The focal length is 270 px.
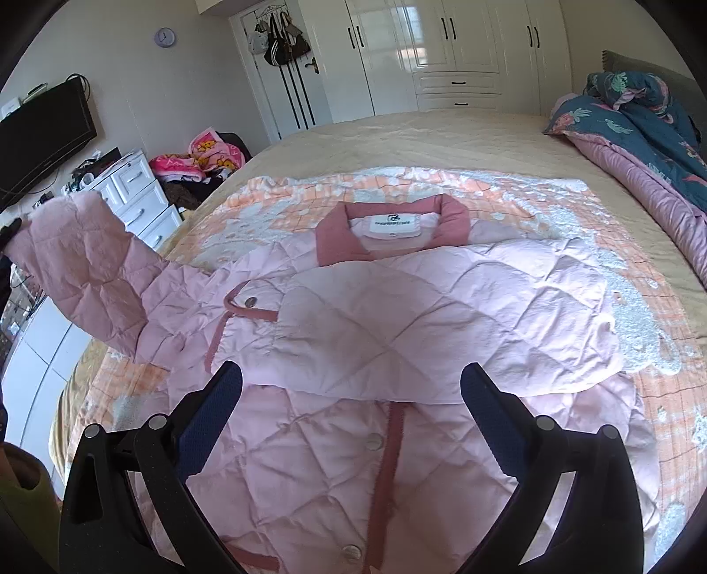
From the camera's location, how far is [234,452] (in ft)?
0.670

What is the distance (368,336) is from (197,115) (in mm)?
2645

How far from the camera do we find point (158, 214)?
1.246 m

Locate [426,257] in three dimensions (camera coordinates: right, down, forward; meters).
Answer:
(0.083, -0.036, 0.295)

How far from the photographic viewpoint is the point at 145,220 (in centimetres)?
116.2

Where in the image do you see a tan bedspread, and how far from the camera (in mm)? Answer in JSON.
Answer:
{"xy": [397, 137], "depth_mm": 920}

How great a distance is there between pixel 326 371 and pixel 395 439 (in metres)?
0.085

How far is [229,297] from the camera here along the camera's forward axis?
0.307m

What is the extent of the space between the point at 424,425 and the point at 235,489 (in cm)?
17.7

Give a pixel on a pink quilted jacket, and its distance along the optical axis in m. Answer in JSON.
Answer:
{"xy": [397, 318], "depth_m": 0.250}

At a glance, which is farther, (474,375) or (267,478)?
(267,478)

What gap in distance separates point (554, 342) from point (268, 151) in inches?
54.44

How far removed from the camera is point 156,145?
1.435 metres

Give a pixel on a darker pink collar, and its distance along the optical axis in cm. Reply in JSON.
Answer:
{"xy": [450, 223], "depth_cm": 36.3}

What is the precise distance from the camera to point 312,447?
204mm

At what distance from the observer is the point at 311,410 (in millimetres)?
233

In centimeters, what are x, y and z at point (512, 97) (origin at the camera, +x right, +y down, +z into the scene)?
(146.6, -175.9, 167.2)

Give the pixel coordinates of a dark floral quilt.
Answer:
(640,132)

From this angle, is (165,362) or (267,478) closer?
(267,478)

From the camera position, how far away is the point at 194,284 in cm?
40.0

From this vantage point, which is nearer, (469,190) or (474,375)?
(474,375)
